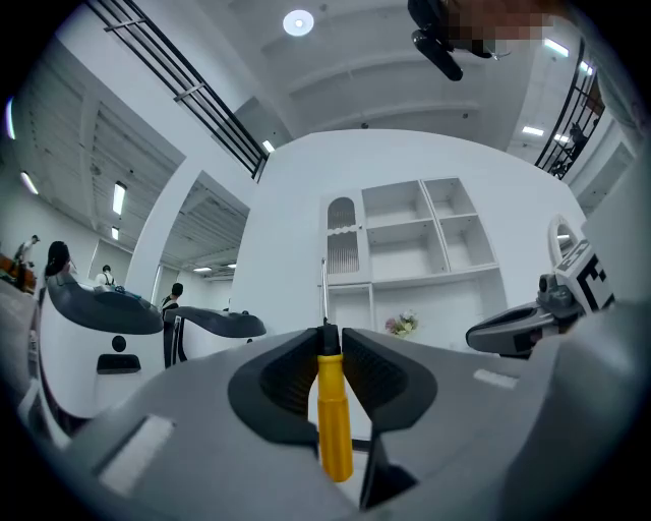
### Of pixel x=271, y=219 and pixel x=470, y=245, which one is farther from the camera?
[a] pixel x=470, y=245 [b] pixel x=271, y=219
b

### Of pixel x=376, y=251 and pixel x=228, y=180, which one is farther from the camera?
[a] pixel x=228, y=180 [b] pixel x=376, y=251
a

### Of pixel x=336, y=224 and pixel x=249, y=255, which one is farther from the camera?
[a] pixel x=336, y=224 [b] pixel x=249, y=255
b

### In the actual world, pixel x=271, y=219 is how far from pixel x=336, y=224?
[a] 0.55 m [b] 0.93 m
b

